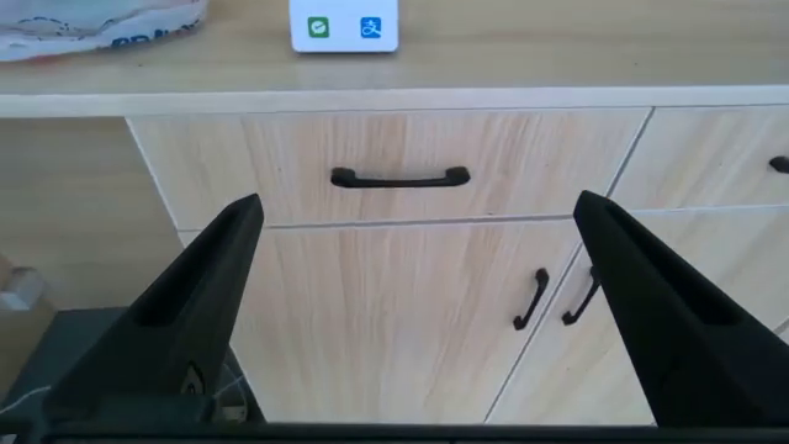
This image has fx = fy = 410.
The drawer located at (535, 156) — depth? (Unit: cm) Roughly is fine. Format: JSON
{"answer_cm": 40}
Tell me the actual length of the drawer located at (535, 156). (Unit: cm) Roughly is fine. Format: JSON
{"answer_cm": 46}
